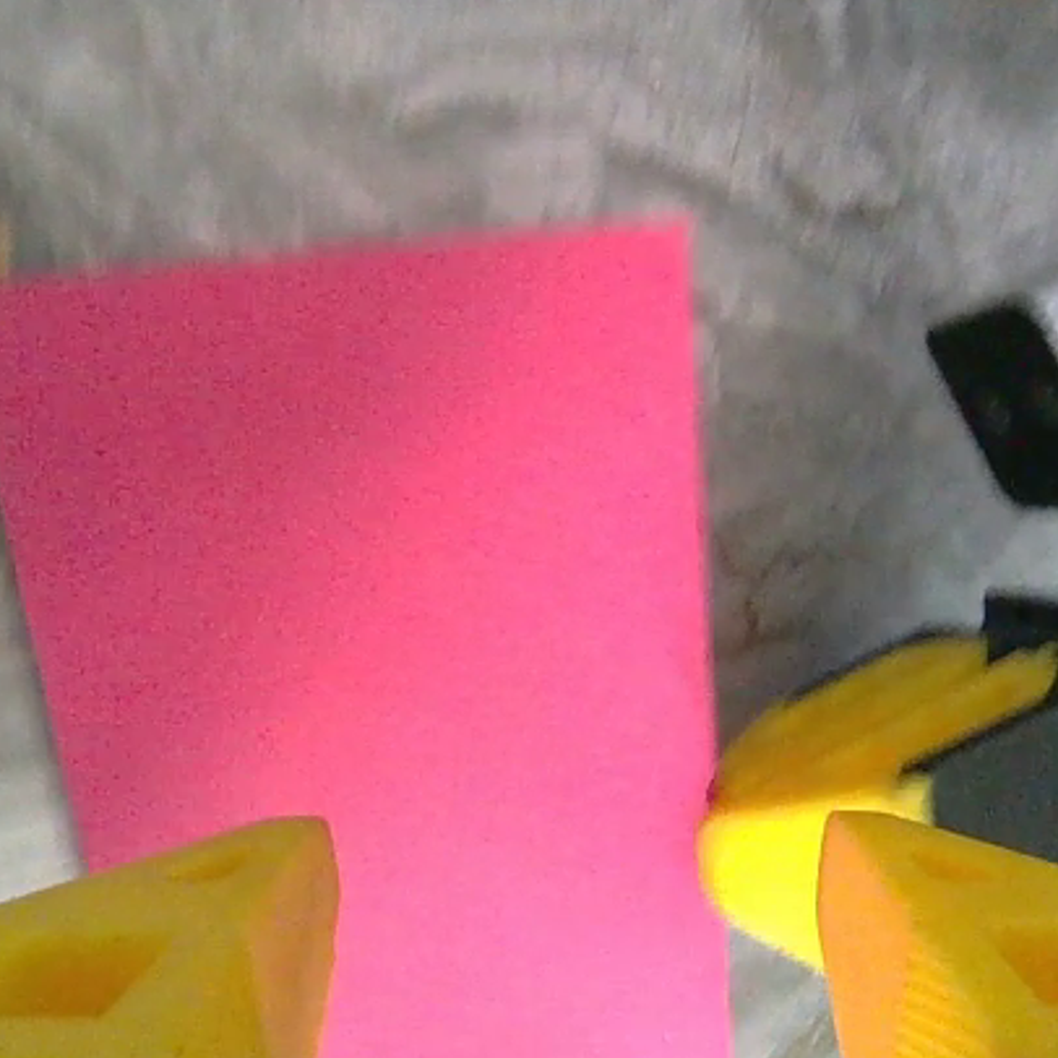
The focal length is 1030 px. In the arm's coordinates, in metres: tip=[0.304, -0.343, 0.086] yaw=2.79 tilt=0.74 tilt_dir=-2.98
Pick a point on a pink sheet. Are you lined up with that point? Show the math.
Pink sheet: at (353, 512)
Where the gripper would land if lowered straight down: (278, 693)
Gap right in the image ≈ 0.012 m
Gap up in the image ≈ 0.026 m
Image right, in the arm's axes = (cos(yaw), sin(yaw)) = (cos(2.79), sin(2.79)) = (-0.939, 0.344)
Image up, in the arm's axes = (-sin(yaw), cos(yaw)) = (-0.344, -0.939)
Move = gap right × image right + gap up × image up = 0.012 × (-0.939, 0.344) + 0.026 × (-0.344, -0.939) = (-0.020, -0.020) m
Goal = tip + move = (0.304, -0.343) + (-0.020, -0.020) = (0.284, -0.363) m
Distance to move = √((-0.020)² + (-0.020)²) = 0.028 m
Lined up (within 0.02 m)? 0.028 ≥ 0.02, so no
